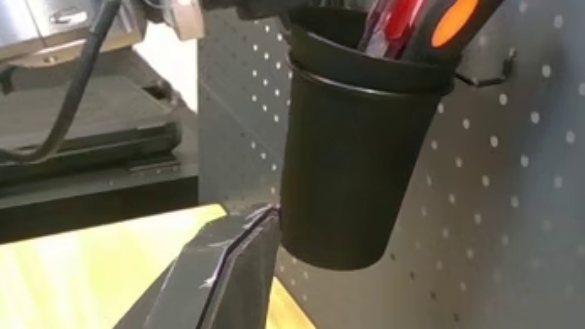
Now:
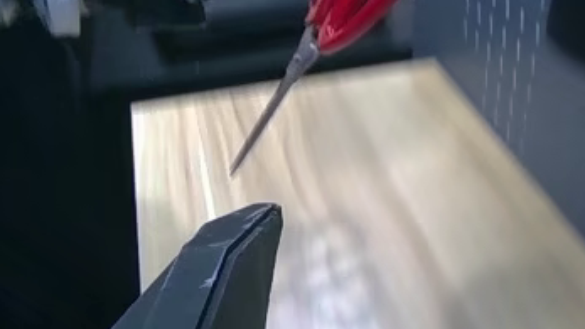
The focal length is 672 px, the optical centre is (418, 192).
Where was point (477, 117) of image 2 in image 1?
hidden
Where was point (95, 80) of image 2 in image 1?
out of view
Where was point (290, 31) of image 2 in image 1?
[76, 168]
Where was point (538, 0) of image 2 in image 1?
hidden
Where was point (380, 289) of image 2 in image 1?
out of view
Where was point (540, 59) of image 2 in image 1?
hidden
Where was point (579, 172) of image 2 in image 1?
[337, 307]
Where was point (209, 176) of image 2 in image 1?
out of view
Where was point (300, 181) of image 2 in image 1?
out of view
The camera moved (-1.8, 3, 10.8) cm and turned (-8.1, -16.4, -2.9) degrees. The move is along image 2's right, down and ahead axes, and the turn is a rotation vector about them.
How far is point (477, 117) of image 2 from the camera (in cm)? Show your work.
Match in image 1: hidden, so can't triangulate
Depth by eye ≈ 59.6 cm
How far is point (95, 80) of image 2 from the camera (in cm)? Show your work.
Match in image 1: out of view, so can't triangulate
Depth by eye ≈ 83.0 cm
